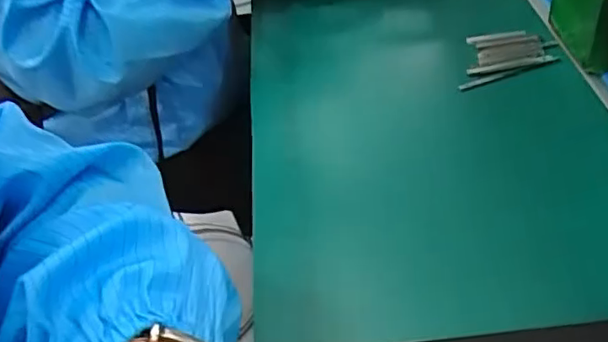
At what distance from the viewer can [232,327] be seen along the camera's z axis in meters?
0.281

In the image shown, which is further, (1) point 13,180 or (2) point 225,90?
(2) point 225,90

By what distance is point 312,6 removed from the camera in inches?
26.00

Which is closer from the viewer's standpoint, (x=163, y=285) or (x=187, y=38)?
(x=163, y=285)

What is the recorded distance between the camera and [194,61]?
712mm

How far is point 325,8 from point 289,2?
0.052 meters

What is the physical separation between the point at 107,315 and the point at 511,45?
1.547ft

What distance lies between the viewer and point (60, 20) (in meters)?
0.492

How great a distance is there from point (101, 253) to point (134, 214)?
0.95 inches

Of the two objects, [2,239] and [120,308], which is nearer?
[120,308]

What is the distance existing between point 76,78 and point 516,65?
1.294ft

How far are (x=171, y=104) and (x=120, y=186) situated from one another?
0.460 m

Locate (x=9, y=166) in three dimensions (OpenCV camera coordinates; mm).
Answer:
(-123, -2, 257)

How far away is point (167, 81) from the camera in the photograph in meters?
0.717

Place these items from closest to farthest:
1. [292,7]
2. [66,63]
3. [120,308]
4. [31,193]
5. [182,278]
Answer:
[120,308] < [182,278] < [31,193] < [66,63] < [292,7]

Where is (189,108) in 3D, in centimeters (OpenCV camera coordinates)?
(-14.3, -8.0, 74.6)

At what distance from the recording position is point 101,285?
0.221 m

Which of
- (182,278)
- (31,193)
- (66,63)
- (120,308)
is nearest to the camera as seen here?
(120,308)

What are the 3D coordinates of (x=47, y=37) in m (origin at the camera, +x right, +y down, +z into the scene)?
(-0.211, -0.111, 0.501)

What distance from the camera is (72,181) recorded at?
273 millimetres

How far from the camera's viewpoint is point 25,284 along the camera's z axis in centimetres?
21.1

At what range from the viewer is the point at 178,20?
0.516 metres

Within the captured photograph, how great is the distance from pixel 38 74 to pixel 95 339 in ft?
1.211
